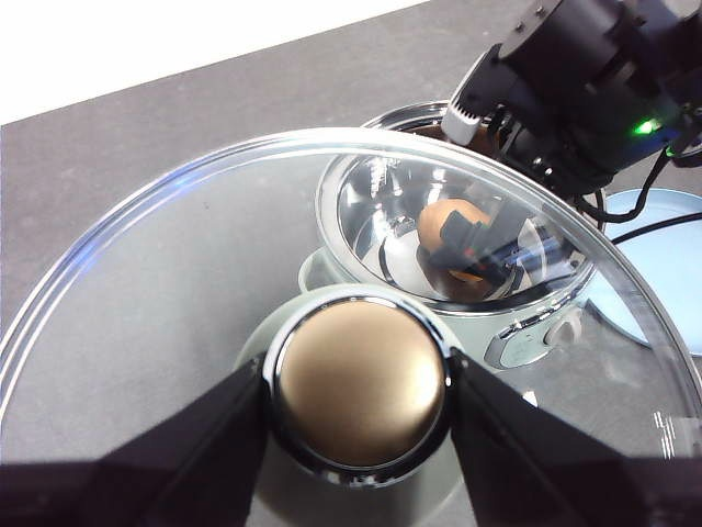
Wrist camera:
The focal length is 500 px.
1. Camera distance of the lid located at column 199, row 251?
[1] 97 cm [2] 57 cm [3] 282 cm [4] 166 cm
[2] 57 cm
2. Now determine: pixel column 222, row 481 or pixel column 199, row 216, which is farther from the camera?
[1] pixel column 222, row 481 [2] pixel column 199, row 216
[2] pixel column 199, row 216
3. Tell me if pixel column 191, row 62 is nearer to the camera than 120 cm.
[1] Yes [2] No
[1] Yes
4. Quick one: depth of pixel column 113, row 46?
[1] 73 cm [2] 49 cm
[1] 73 cm
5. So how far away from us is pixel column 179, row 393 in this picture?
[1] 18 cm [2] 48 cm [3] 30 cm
[2] 48 cm
